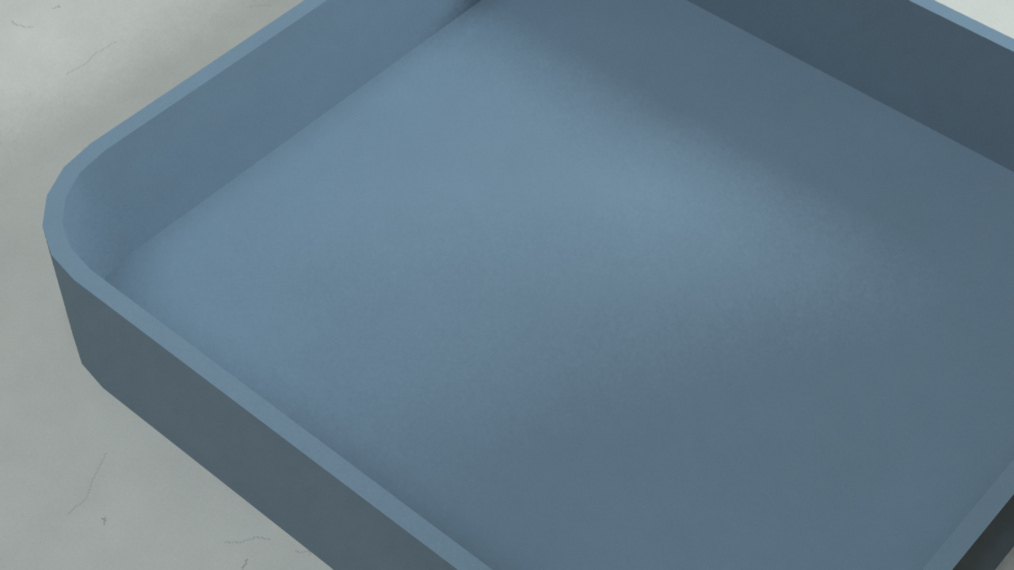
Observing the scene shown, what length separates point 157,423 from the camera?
56.9cm

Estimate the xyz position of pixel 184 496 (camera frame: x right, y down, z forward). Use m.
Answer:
(-0.103, 0.068, 0.556)

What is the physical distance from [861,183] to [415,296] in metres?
0.174

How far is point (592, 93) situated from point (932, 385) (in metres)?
0.182

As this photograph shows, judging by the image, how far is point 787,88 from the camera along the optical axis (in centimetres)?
68.3

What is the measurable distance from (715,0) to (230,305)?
242mm

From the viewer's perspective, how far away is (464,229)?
63.1 cm

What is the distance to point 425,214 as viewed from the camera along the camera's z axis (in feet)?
2.086

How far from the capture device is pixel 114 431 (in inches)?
22.55

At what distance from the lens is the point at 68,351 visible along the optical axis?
1.954 ft

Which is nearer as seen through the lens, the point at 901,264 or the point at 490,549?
the point at 490,549

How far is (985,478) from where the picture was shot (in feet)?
1.833

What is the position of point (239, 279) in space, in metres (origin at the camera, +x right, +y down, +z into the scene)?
(-0.094, -0.002, 0.614)

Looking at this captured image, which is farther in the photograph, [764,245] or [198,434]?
[764,245]

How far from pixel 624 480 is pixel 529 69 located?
7.90 inches

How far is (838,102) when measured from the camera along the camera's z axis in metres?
0.678

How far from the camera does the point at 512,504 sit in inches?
21.69

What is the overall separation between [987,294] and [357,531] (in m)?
0.247

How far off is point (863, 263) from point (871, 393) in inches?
2.33

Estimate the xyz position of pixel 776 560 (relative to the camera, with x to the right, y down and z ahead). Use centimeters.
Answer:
(8.4, 8.5, 53.8)
